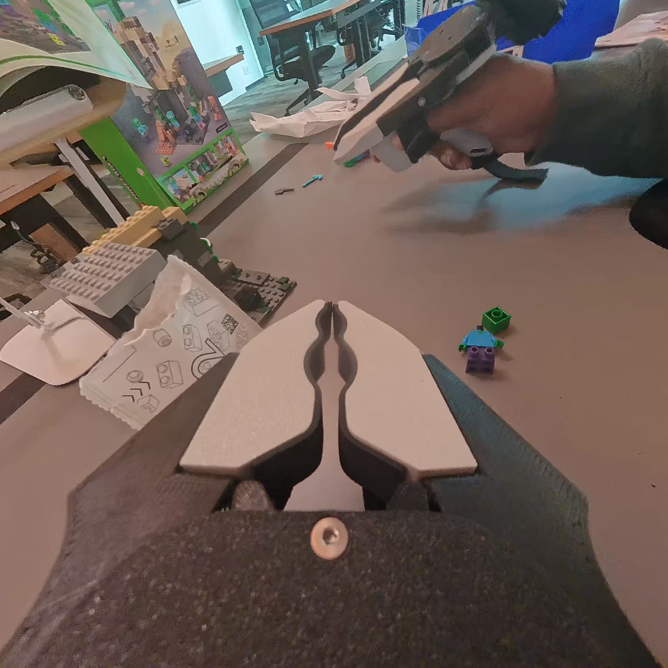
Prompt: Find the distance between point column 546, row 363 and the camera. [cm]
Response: 18.4 centimeters

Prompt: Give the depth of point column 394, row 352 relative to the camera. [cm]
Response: 9.7 centimeters

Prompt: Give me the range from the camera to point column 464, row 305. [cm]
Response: 22.8 centimeters

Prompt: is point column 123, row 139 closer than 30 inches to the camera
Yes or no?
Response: yes

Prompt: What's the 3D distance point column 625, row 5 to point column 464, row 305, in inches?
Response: 36.5 inches

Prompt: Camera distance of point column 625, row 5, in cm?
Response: 62.1 centimeters

